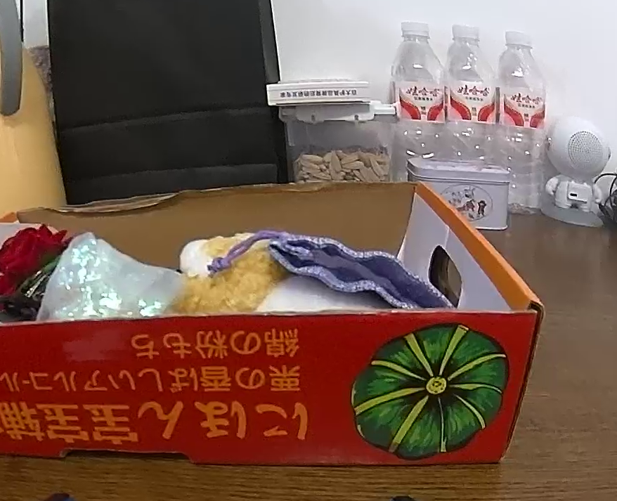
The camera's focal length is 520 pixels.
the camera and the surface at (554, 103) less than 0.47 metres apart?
no

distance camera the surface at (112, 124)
0.557 metres

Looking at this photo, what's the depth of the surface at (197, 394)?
0.183 metres

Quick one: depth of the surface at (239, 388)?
0.182 metres

